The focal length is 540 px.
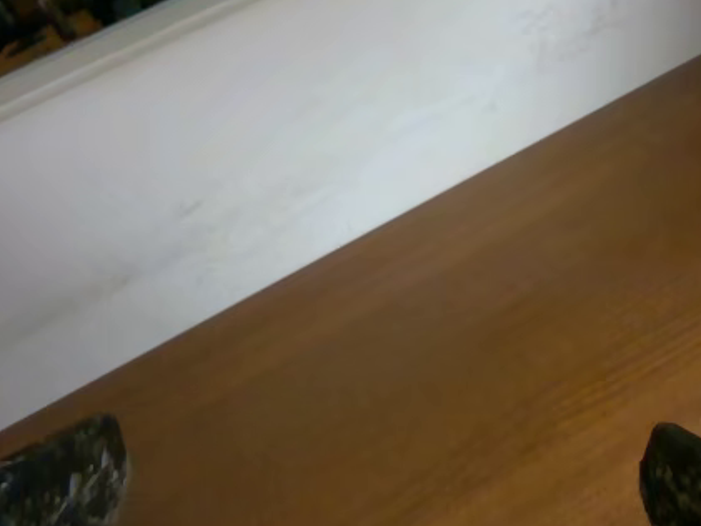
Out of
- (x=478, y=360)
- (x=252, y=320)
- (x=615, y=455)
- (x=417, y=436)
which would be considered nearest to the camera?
(x=615, y=455)

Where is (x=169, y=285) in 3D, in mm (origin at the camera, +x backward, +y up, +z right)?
(-770, -31, -248)

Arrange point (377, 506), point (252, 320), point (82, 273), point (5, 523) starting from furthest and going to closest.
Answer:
point (252, 320) > point (82, 273) > point (377, 506) > point (5, 523)

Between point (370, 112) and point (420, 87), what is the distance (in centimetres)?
7.8

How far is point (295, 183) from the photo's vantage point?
29.50 inches

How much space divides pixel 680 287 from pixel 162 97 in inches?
24.54

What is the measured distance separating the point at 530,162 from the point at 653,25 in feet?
0.967

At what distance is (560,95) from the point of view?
818 millimetres

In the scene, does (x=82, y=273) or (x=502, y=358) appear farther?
(x=82, y=273)

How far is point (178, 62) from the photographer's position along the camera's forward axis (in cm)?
61.7

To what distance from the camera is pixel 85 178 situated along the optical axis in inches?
25.74

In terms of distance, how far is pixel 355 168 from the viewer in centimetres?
76.7

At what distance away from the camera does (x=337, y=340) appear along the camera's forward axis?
0.700 m

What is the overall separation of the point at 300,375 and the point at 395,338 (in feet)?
0.415

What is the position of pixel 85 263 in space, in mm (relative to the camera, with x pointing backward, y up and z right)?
(-711, -1, -333)

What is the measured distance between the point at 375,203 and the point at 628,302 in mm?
380

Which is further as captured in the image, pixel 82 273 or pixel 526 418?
pixel 82 273

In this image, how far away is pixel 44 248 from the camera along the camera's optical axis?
684mm

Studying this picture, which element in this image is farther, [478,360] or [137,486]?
[137,486]

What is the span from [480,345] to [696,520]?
0.548m

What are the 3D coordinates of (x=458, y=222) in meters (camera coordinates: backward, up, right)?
(-0.780, 0.060, 0.159)

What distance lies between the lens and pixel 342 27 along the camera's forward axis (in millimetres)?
654

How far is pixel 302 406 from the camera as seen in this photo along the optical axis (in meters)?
0.645
